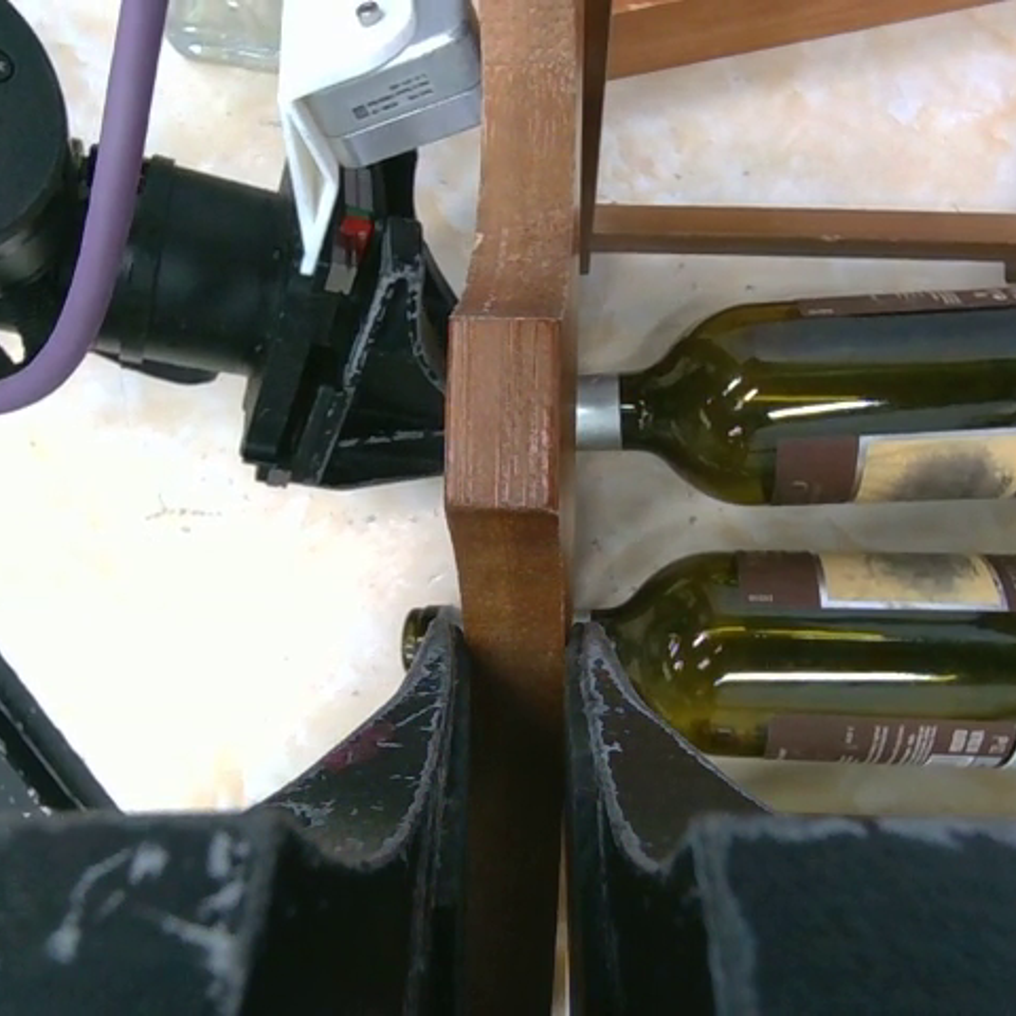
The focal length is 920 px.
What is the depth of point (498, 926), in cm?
13.1
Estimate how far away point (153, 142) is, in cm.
38.8
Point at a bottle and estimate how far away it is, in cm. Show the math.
Position in the image: (1010, 390)
Edge pixels: (897, 296), (907, 501)
Size in the image = √((907 - 897)² + (501 - 296)²) = 205 px
Real size ≈ 7.0 cm
Depth = focal length × real size / size in the image = 920 × 7.0 / 205 = 31.4 cm
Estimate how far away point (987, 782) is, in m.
0.343
